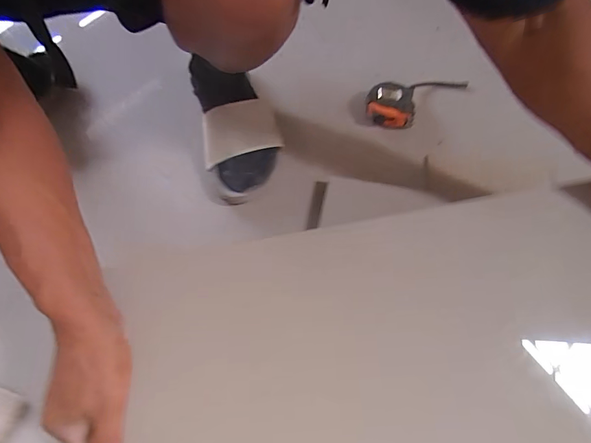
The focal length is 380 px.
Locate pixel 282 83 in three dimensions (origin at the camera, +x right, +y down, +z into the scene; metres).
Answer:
(-0.022, -0.254, 0.706)

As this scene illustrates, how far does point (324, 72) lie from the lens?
702mm

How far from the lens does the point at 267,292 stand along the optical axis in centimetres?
52.6

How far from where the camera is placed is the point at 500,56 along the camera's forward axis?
351 millimetres

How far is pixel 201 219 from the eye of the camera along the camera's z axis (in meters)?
0.586

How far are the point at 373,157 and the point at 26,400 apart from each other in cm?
56.2

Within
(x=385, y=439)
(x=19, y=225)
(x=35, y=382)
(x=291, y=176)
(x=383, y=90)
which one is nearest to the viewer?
(x=19, y=225)

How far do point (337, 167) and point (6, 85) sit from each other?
1.535 feet

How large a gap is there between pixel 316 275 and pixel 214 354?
0.168 m

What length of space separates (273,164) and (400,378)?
1.056ft

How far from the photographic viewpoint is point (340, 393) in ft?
1.441

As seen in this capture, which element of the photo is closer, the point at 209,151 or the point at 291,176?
the point at 209,151

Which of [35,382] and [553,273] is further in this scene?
[35,382]

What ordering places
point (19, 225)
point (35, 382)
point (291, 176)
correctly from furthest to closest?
point (291, 176) > point (35, 382) > point (19, 225)

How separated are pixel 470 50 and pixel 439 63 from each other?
0.050 m

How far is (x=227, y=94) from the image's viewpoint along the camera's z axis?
0.566m

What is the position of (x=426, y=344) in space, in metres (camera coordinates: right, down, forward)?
(0.144, 0.135, 0.414)

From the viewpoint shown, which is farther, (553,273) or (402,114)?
(402,114)

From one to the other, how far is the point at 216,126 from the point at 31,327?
1.127ft

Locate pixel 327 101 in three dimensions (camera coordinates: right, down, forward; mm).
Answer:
(59, -220, 698)

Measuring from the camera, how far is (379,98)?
0.565 meters

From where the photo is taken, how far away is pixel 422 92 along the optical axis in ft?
1.981

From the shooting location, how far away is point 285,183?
2.196 feet
